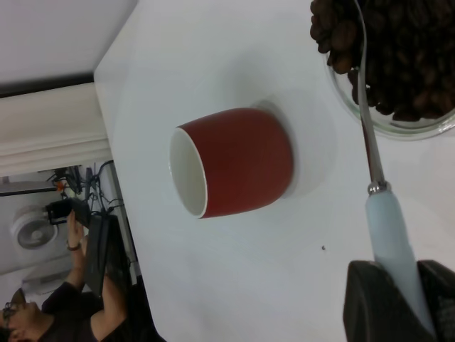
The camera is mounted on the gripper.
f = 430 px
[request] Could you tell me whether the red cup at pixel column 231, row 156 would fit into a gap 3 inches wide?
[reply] Nope
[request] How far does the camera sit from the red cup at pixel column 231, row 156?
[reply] About 33.8 centimeters
